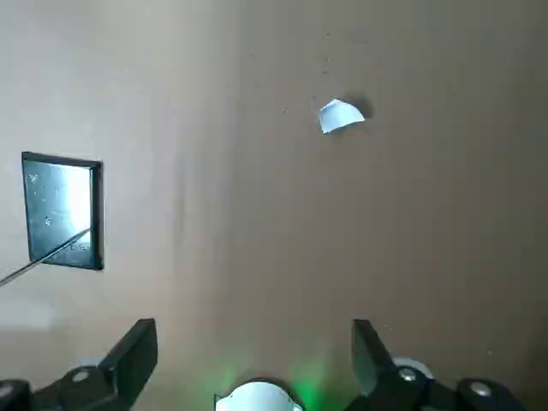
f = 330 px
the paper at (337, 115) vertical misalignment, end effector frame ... up 15.8 centimetres
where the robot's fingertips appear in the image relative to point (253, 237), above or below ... below
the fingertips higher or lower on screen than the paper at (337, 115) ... lower
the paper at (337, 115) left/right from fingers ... right 10.9 centimetres
